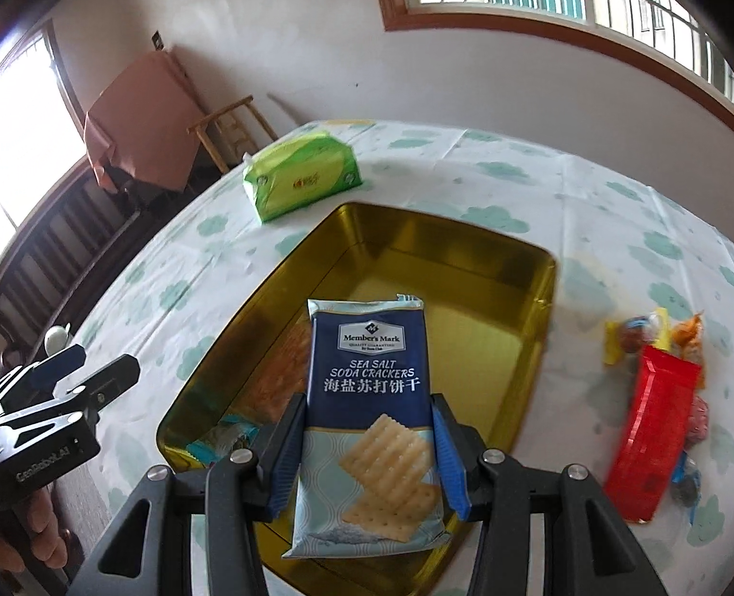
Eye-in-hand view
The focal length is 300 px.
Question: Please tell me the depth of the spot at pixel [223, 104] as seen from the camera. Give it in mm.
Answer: ~1495 millimeters

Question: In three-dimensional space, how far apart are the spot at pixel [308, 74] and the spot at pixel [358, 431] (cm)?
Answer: ~155.3 centimeters

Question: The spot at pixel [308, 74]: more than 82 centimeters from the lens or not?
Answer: Yes

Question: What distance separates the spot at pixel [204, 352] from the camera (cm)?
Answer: ~23.0 centimeters

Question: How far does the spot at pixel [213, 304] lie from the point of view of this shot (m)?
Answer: ~0.264 meters

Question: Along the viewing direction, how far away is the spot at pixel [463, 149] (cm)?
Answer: ~38.1 centimeters

